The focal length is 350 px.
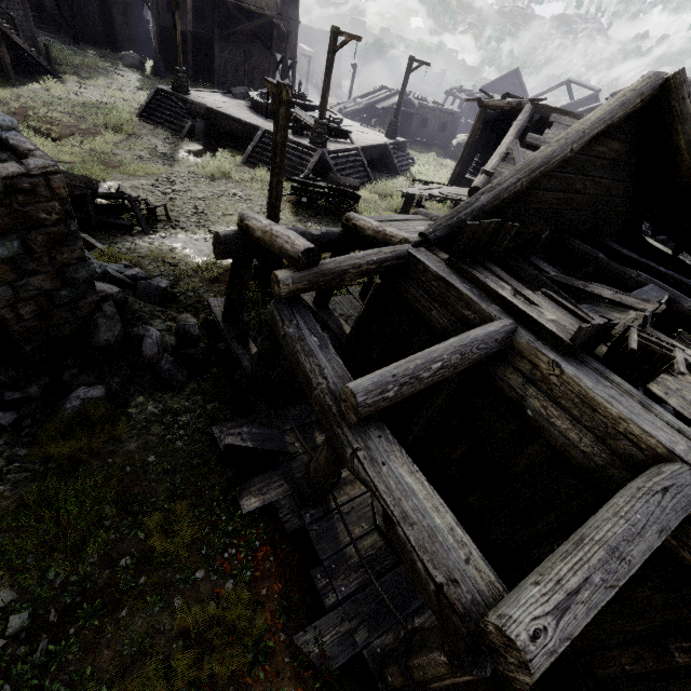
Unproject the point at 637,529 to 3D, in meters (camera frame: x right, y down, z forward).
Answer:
(2.32, 1.46, 2.74)

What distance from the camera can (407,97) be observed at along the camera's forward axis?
116 feet

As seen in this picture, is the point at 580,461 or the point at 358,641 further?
the point at 358,641

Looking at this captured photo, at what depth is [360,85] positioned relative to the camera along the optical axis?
6406 cm

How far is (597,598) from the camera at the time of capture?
2465 mm

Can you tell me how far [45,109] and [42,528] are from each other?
22.7 meters

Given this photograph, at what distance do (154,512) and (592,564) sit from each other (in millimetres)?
4954

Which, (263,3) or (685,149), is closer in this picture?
(685,149)

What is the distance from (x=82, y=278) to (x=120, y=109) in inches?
795

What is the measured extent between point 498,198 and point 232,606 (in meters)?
7.13

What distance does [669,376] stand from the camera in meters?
4.80

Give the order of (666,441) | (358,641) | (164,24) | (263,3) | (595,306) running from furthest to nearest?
(164,24)
(263,3)
(595,306)
(358,641)
(666,441)

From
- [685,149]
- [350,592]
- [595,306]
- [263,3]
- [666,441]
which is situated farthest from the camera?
[263,3]

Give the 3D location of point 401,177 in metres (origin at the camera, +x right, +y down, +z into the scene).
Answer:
(3.74, -11.28, 23.22)

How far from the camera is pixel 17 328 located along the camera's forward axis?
17.0ft

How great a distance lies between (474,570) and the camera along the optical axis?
285 centimetres

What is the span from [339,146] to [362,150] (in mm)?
1895

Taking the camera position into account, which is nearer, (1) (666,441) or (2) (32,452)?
(1) (666,441)

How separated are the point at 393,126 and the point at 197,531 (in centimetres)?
2799

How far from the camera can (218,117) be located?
1938 centimetres

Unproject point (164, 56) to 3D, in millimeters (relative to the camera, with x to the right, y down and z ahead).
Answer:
(-17682, -28239, 33781)

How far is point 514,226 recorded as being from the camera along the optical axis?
214 inches

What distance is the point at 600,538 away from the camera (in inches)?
107
